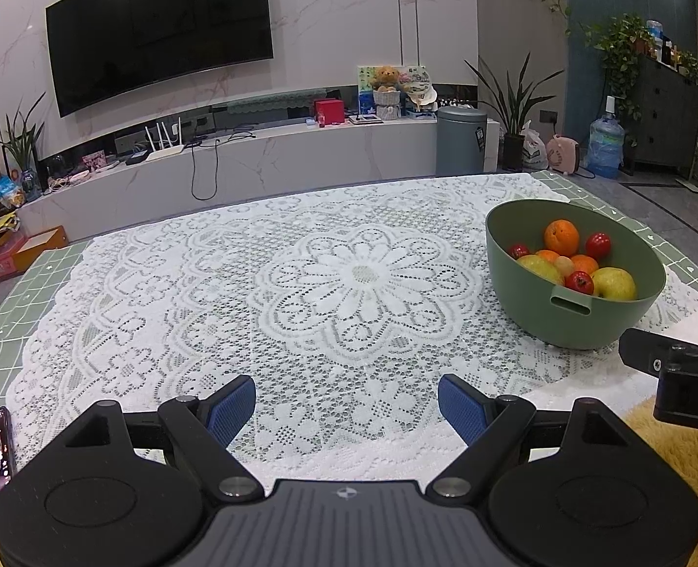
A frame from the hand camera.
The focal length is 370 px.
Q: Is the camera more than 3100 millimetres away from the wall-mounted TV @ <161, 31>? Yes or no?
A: No
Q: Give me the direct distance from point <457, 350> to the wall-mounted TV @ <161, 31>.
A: About 1938 millimetres, straight-line.
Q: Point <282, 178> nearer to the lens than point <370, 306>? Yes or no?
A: No
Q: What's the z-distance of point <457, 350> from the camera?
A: I'd say 308 millimetres.
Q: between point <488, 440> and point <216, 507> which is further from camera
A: Point <488, 440> is the farther one.
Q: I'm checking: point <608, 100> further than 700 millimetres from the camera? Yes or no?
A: Yes
